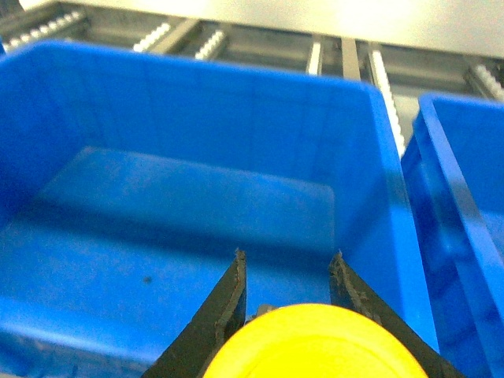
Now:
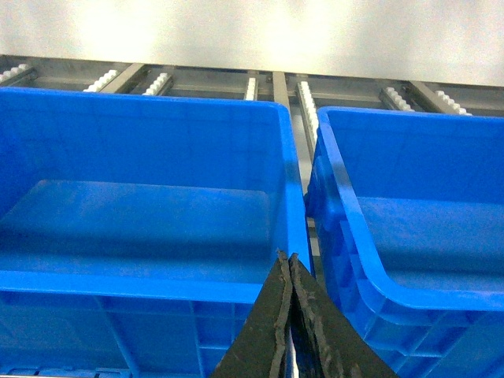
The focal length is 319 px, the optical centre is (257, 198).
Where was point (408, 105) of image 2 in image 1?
[502, 89]
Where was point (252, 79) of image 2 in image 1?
[317, 45]
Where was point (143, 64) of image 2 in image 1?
[198, 20]
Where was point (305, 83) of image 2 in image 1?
[377, 53]
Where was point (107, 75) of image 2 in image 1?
[160, 29]
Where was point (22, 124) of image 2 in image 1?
[69, 85]
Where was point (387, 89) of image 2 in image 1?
[477, 67]
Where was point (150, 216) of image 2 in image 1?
[200, 203]
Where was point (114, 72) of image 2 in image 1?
[167, 27]
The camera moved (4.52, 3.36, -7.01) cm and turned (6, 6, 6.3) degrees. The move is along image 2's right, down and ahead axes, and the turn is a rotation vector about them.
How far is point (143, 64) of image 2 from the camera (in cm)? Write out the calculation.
In image 1: (198, 20)
Lens distortion: small
With the camera's turn undone = (198, 20) rotated by (-6, -6, -6.3) degrees = (149, 66)
Parallax in x = 149 - 143 = 6 px, too small to triangulate
Depth ≈ 97.7 cm
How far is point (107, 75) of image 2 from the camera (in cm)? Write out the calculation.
In image 1: (160, 29)
Lens distortion: small
With the camera's turn undone = (160, 29) rotated by (-6, -6, -6.3) degrees = (111, 77)
Parallax in x = 111 - 107 = 4 px, too small to triangulate
Depth ≈ 95.5 cm
